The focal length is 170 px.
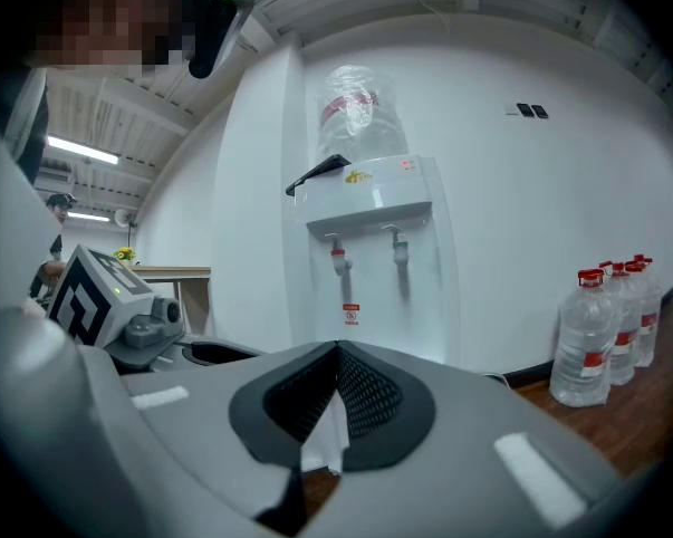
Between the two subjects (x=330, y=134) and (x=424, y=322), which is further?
(x=330, y=134)

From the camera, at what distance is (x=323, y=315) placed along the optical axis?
0.341 metres

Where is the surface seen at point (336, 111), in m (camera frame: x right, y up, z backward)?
(-0.003, 0.421, -0.344)

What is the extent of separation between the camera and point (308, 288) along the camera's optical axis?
13.16 inches

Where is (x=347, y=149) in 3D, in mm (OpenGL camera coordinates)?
(25, 286, -346)

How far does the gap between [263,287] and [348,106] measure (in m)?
0.650

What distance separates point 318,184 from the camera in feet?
1.050

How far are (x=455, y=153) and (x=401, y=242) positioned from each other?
2.254 ft

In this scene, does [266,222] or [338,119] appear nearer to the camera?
[338,119]

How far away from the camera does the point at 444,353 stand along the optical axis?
249 mm

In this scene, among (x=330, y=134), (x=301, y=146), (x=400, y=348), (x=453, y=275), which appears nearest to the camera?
(x=453, y=275)

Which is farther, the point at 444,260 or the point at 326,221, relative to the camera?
the point at 326,221

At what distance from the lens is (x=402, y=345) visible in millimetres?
297

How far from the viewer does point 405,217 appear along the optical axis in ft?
0.947

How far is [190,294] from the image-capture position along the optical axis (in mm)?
1381

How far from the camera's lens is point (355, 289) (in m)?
0.331

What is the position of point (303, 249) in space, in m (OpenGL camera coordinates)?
(-0.069, 0.040, -0.339)

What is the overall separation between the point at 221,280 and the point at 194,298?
3.443 ft

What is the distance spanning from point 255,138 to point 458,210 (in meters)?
1.017

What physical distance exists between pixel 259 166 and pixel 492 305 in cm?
114.0

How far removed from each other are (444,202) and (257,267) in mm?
641

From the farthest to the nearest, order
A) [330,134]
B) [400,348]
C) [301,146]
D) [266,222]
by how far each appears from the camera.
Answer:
[301,146]
[266,222]
[330,134]
[400,348]

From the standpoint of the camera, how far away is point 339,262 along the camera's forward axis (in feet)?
0.957
